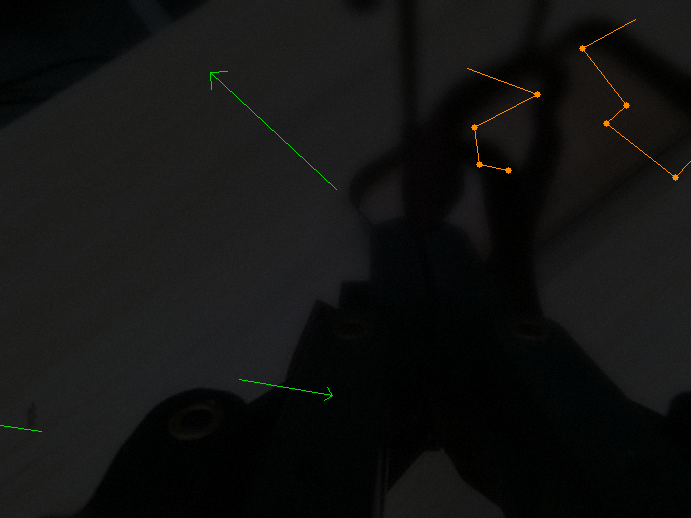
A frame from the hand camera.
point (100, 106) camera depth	0.369 m
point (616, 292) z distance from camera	0.248 m
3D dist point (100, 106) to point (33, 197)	0.083 m
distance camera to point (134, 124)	0.356 m
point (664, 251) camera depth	0.251 m
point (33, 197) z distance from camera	0.347 m
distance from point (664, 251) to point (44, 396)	0.369 m
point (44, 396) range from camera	0.288 m
